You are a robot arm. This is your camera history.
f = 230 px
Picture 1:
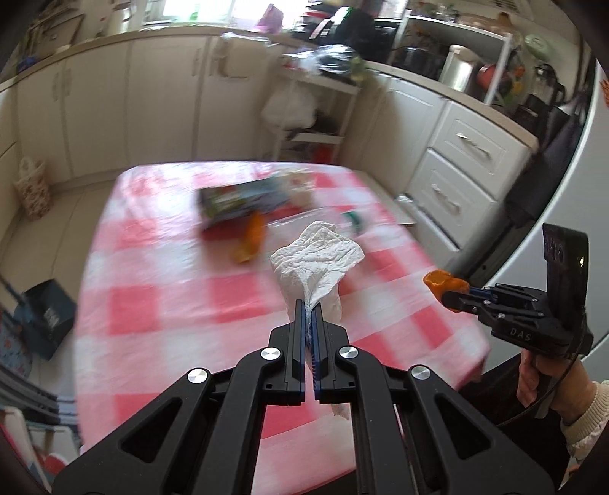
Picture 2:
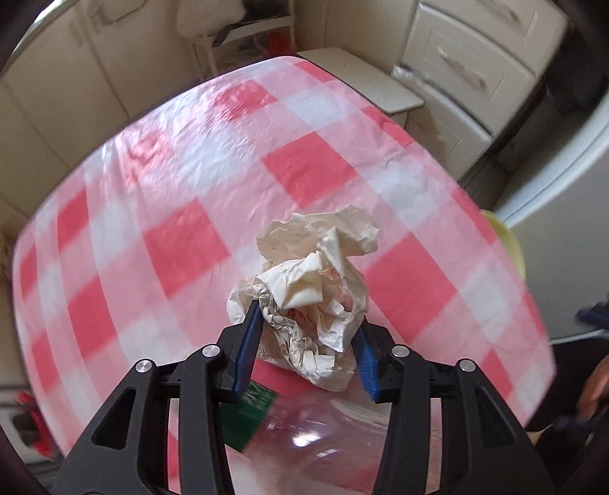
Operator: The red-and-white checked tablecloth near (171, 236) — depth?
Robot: approximately 16.0 centimeters
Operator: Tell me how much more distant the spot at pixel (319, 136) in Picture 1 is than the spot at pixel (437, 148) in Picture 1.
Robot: approximately 31.1 centimeters
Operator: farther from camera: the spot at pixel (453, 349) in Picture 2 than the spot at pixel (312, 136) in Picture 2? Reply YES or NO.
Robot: NO
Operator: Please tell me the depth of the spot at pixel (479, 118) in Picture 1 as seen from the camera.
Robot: approximately 52.2 centimeters
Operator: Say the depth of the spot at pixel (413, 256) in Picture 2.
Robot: approximately 16.1 centimeters
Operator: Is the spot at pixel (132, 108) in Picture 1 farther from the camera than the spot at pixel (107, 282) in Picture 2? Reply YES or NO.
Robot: YES
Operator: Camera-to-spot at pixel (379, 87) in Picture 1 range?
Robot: approximately 85.8 centimeters
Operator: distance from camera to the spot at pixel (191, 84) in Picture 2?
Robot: approximately 73.6 centimeters
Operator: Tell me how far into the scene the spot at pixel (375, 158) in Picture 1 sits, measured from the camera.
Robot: approximately 99.7 centimeters
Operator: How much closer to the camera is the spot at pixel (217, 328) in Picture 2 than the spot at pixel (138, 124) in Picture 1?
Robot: 64.6 centimeters
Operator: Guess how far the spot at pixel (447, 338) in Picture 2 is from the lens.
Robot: approximately 13.9 centimeters
